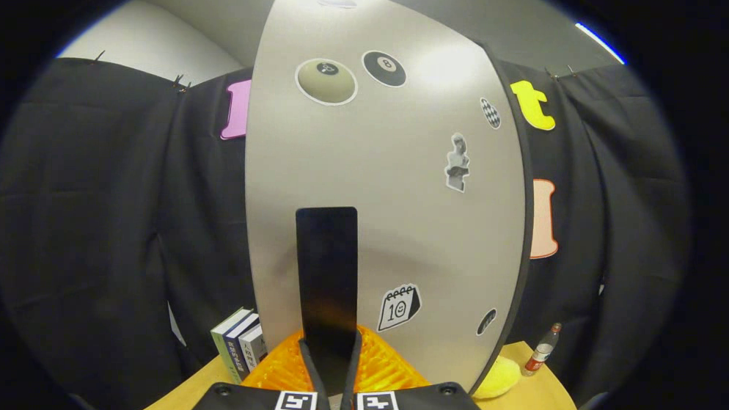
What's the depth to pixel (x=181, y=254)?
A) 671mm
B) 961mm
A
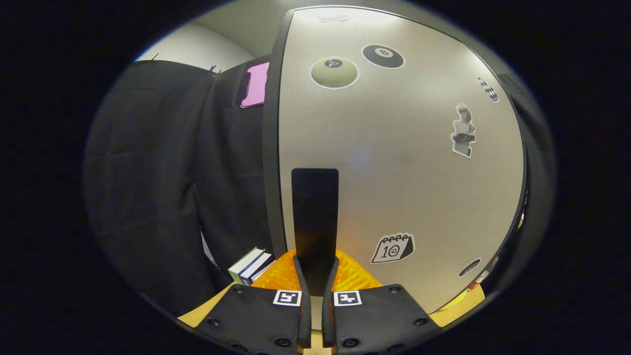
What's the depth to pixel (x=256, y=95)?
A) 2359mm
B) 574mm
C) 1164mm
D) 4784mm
B
